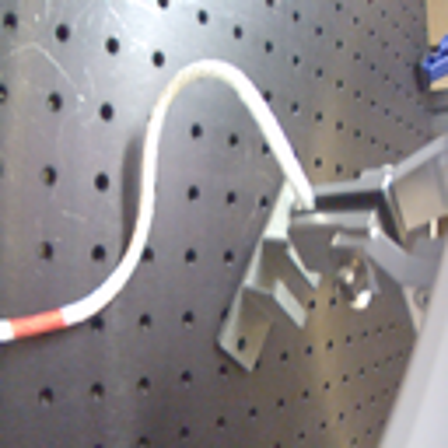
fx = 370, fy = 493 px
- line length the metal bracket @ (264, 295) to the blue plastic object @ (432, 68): 28.6 centimeters
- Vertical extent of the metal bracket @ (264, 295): 2.9 centimeters
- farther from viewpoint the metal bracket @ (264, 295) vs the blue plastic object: The blue plastic object
